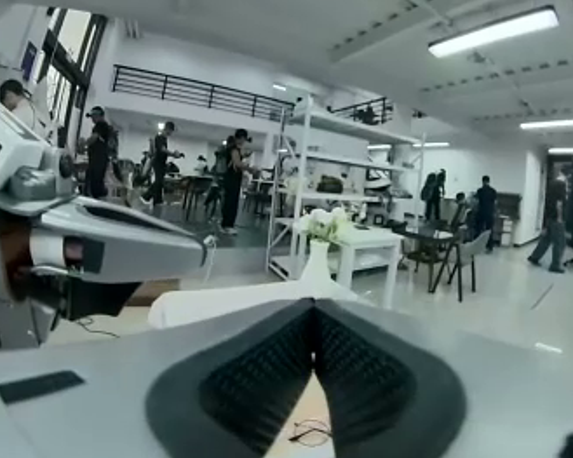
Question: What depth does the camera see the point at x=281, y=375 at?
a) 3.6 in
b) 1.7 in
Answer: a

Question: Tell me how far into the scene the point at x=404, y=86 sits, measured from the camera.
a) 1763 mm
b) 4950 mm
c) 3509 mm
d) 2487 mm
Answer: c

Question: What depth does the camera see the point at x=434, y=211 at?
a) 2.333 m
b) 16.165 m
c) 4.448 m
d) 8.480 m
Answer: c

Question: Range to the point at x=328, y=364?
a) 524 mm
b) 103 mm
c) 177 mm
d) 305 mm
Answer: b

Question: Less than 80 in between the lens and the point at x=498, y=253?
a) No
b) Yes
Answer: a

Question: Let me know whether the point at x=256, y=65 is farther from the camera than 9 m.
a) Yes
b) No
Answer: b

